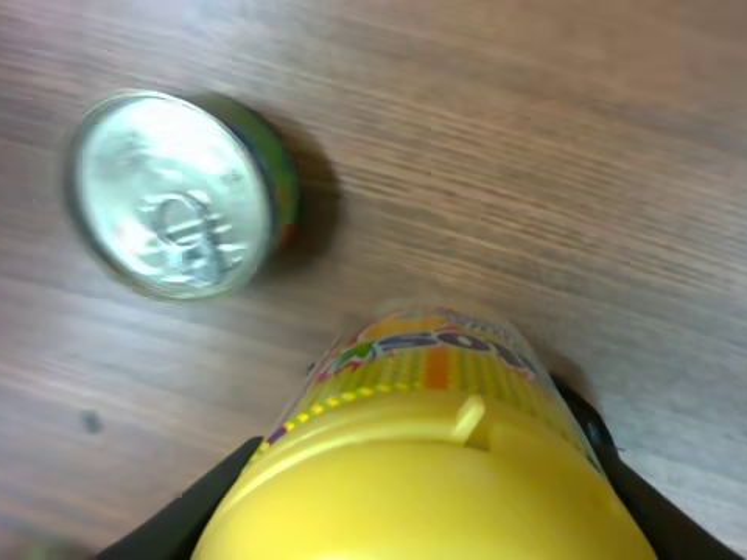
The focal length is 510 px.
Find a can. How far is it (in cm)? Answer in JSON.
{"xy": [179, 171], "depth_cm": 17.1}
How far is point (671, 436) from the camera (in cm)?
23.1
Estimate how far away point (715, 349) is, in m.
0.213
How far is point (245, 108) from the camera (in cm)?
19.0
